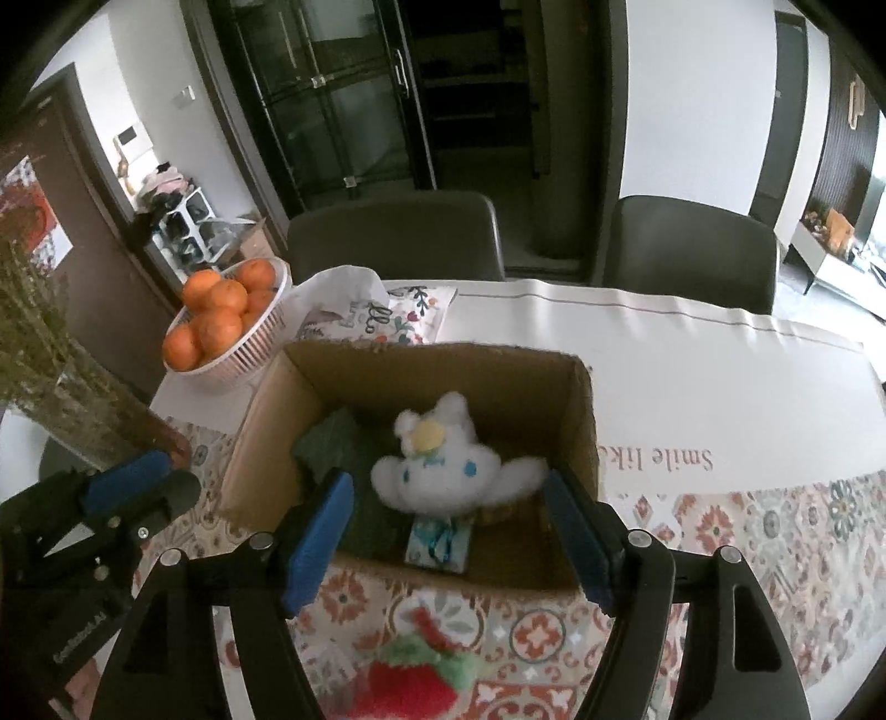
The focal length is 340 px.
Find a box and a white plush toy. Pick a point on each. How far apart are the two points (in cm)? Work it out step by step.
Box: at (527, 398), depth ≈ 24.9 cm
White plush toy: at (447, 476), depth ≈ 23.4 cm
Gap across the image ≈ 8.0 cm
Depth gap = 24.9 - 23.4 = 1.5 cm
Straight-line distance = √(gap across the image² + depth gap²) = √(8.0² + 1.5²) = 8.1 cm
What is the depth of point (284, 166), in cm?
120.9
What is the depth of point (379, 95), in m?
0.926
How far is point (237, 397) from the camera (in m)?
0.433
